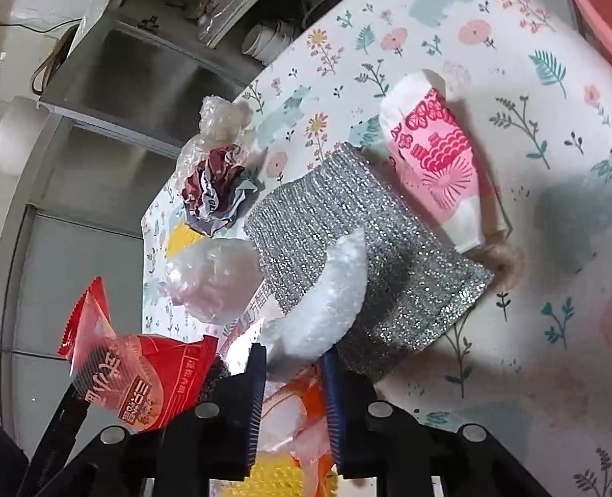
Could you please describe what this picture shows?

A dark two-fingered gripper is held over a table with a floral cover, where crumpled wrappers, a silvery cloth-like pad and a curved white foam-like piece are lying, with metal shelving or drawers beyond.

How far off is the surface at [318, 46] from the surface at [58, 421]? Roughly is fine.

approximately 13 inches

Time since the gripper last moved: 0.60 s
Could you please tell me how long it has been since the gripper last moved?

0.60 s

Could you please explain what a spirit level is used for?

A spirit level is used to check whether a surface is truly horizontal or vertical.

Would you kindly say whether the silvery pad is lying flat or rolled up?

The silvery pad is lying flat on the table.

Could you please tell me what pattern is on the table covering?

It has a pattern of flowers, leafy sprigs and soft blue-green patches on a pale background.

